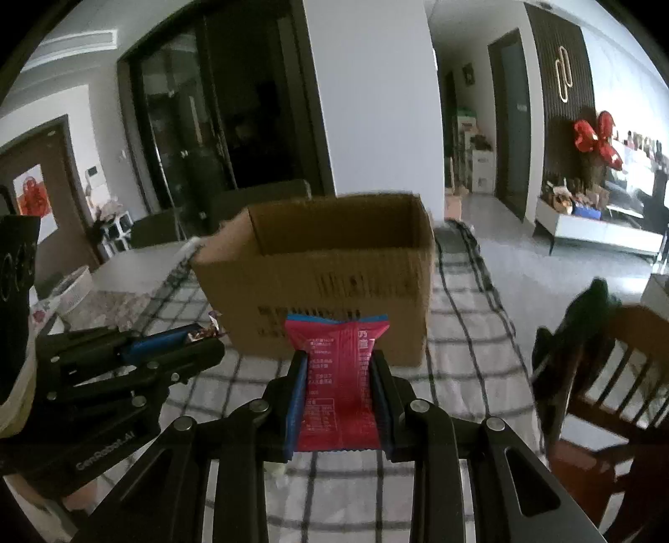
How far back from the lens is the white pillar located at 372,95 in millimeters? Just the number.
991

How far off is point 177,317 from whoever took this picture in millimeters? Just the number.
410

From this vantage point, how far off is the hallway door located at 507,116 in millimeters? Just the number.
2040

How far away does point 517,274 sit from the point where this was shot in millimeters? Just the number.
1477

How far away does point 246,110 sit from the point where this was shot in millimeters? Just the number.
1254

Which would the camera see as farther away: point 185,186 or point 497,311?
point 185,186

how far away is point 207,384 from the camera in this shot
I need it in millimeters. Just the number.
285

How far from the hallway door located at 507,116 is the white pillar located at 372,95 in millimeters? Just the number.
2371

